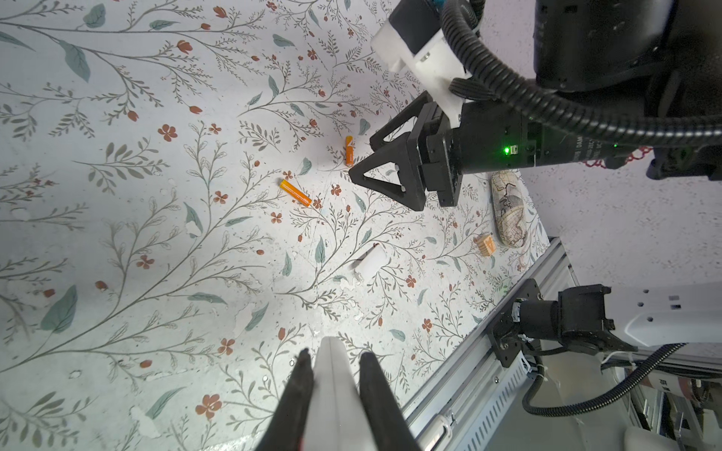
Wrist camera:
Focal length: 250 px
Of the two, the remote control at (334, 384) and the orange-yellow square tag at (486, 245), the farther is the orange-yellow square tag.
From the viewpoint, the map-printed case at (507, 211) is farther than the surface at (211, 268) by approximately 25.2 cm.
The camera is separated from the surface at (337, 137) by 37.0 cm.
From the lens, the surface at (394, 367) is about 32.8 cm away.
The distance between the lens and the surface at (553, 145) is 17.5 cm.
